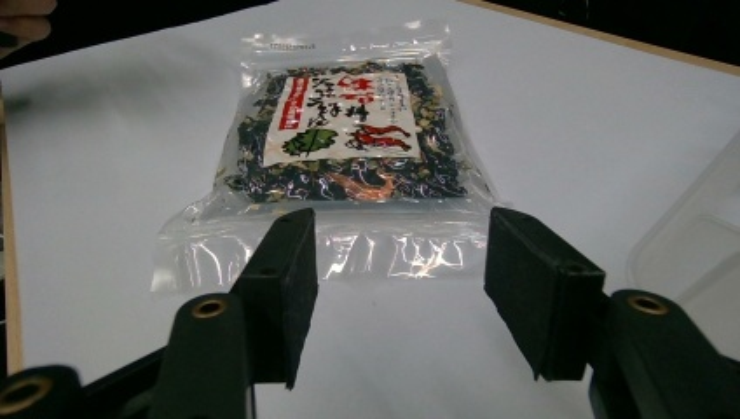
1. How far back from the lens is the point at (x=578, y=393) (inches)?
approx. 5.8 inches
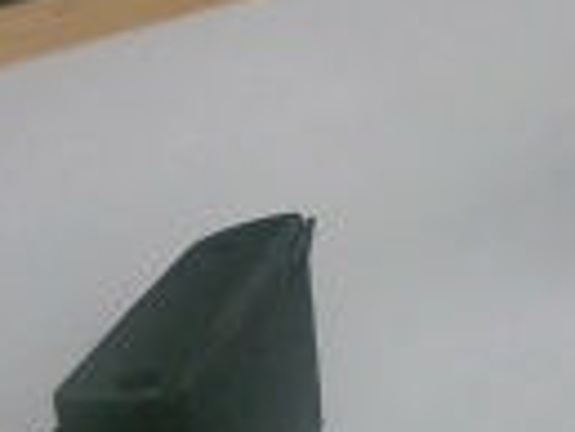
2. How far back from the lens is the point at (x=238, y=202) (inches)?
approx. 13.1 inches
